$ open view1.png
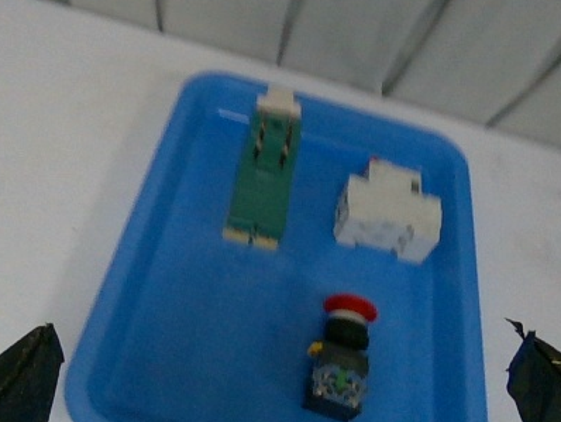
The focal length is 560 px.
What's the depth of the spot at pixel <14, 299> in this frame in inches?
It's 14.3 inches away.
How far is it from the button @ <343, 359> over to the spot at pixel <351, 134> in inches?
Around 8.8 inches.
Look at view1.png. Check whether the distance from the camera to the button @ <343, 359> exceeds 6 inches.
Yes.
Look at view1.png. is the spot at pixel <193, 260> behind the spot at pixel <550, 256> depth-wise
No.
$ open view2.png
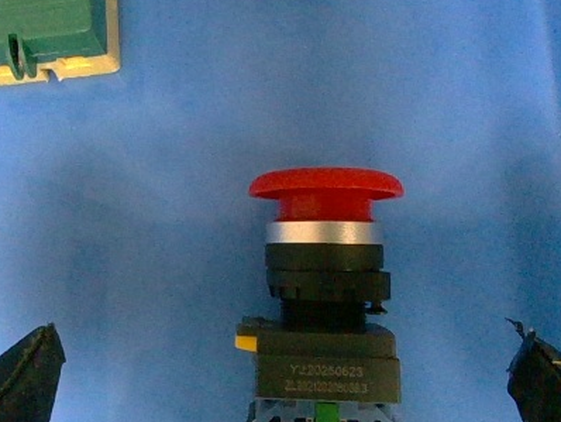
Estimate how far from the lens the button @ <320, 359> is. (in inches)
Somewhere near 5.0 inches.
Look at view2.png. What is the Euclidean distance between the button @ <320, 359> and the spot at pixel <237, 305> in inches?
Around 1.6 inches.
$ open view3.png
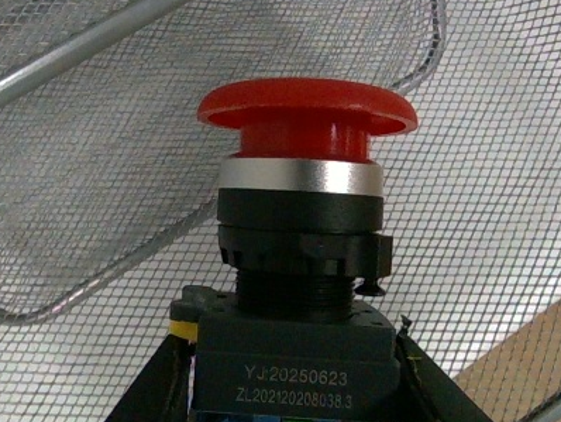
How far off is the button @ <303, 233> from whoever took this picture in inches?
3.4 inches.
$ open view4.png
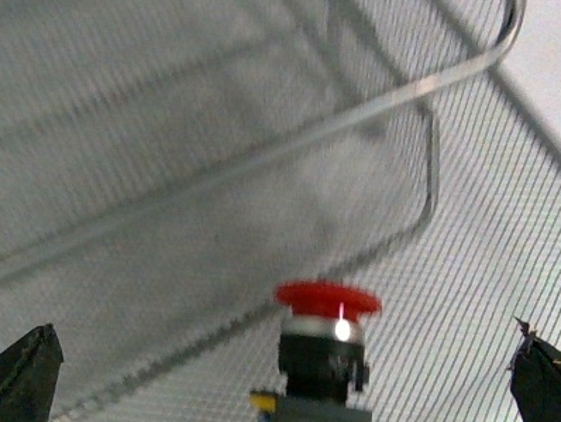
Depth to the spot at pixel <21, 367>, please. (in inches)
Roughly 3.3 inches.
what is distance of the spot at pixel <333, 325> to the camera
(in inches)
Looks like 7.5 inches.
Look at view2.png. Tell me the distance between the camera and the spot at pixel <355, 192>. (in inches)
Maybe 5.3 inches.
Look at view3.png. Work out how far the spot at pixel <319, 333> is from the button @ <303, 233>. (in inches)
roughly 0.6 inches
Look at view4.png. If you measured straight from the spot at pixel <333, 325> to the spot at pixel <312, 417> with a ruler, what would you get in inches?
About 1.3 inches, straight-line.
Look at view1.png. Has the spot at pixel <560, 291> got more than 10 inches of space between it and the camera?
Yes.
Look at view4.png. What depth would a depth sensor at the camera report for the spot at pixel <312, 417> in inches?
Roughly 6.6 inches.
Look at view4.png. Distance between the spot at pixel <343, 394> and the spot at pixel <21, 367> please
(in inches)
Somewhere around 4.7 inches.
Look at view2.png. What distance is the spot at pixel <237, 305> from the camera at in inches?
Looks like 6.4 inches.
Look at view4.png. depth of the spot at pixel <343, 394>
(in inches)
It's roughly 7.2 inches from the lens.
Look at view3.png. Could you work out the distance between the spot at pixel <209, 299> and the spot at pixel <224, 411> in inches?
approx 0.8 inches
